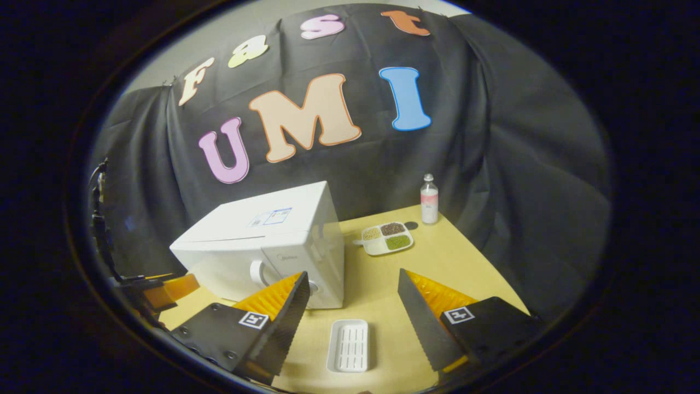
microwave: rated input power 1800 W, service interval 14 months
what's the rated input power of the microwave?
The microwave's rated input power is 1800 W.
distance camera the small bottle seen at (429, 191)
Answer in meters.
0.512 meters
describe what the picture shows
A fisheye view past two black and orange gripper jaws of a light tabletop set with several items, in front of a dark backdrop with big decorative lettering.
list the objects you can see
A white microwave, a bottle, a divided tray with food-like contents, a small white slotted tray, gripper jaws, a table, and colorful letters on a black curtain.
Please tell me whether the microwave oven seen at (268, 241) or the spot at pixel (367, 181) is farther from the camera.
The spot at pixel (367, 181)
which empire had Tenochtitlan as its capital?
Tenochtitlan was the capital of the Aztec Empire.
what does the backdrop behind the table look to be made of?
Black fabric
